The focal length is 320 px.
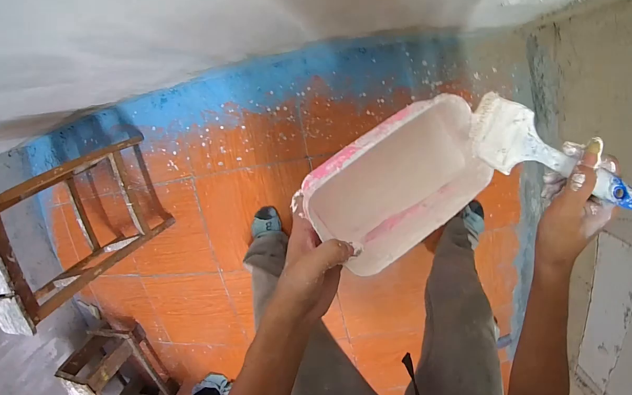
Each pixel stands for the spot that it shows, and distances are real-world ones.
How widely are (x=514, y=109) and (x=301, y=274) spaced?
246 mm

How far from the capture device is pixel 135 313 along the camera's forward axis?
4.172ft

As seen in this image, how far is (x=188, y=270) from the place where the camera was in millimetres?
1165

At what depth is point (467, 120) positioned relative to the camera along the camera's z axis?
288 mm

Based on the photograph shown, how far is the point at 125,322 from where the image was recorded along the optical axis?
131.7 centimetres

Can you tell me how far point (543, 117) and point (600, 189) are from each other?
843 mm

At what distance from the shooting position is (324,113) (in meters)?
0.944

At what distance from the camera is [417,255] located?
105.1 centimetres

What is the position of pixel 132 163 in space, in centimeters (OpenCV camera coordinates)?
(-70.0, -10.9, 107.1)

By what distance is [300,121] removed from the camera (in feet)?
3.137

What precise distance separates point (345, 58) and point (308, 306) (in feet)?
2.582

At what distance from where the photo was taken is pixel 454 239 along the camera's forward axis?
931 millimetres

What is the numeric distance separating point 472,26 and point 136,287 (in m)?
1.577

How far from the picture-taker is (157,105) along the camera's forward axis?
3.232 ft

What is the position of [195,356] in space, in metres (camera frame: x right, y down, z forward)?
(-0.600, 0.737, 1.315)

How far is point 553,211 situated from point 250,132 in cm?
89.2

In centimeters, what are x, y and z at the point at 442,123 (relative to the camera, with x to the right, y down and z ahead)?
(14.0, -8.3, 33.6)
